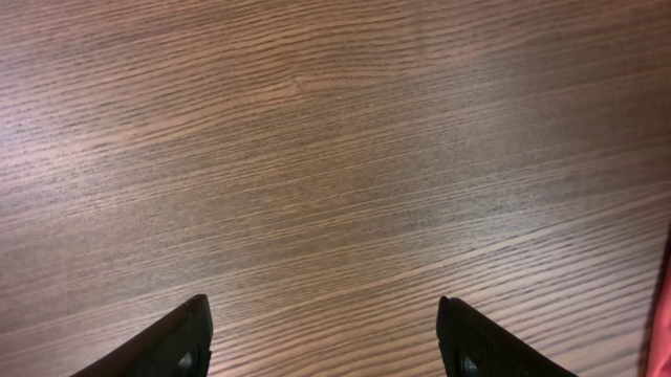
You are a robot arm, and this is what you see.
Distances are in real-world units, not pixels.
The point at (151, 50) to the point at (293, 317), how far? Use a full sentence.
The Euclidean distance from the point at (151, 50) to the point at (293, 317) measures 17.4 cm.

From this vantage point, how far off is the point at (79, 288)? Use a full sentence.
The camera sees the point at (79, 288) at a depth of 19.5 cm.

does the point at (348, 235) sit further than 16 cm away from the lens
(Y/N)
Y

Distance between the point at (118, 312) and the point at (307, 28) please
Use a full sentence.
Measured point to point, the point at (118, 312) and the point at (307, 28) are 19.7 cm apart.

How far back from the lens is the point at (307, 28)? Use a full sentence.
By my estimate, the point at (307, 28) is 18.1 cm from the camera.

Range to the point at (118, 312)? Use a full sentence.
Seen from the camera, the point at (118, 312) lies at a depth of 20.1 cm.

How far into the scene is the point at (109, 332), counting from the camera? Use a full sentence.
The camera is separated from the point at (109, 332) by 20.3 cm.

